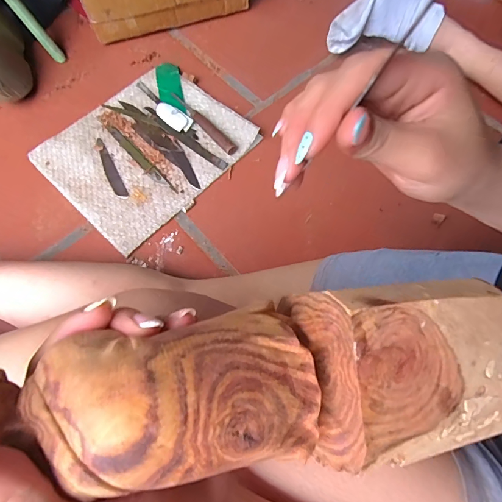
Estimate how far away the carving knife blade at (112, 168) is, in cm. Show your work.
Edge pixels: (96, 139), (124, 198)
Real span ≈ 11.1 cm
Span in pixels = √((124 - 96)² + (198 - 139)²) = 65 px
Focal length ≈ 360 px
Distance = focal length · real span / span in pixels = 360 · 11.1 / 65 = 61.5 cm
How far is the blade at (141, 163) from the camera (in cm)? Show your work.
Edge pixels: (110, 125), (176, 192)
Real span ≈ 16.3 cm
Span in pixels = √((176 - 110)² + (192 - 125)²) = 94 px
Distance = focal length · real span / span in pixels = 360 · 16.3 / 94 = 62.4 cm
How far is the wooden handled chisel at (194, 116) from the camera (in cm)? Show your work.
Edge pixels: (140, 81), (237, 149)
Real span ≈ 20.8 cm
Span in pixels = √((237 - 140)² + (149 - 81)²) = 118 px
Distance = focal length · real span / span in pixels = 360 · 20.8 / 118 = 63.5 cm
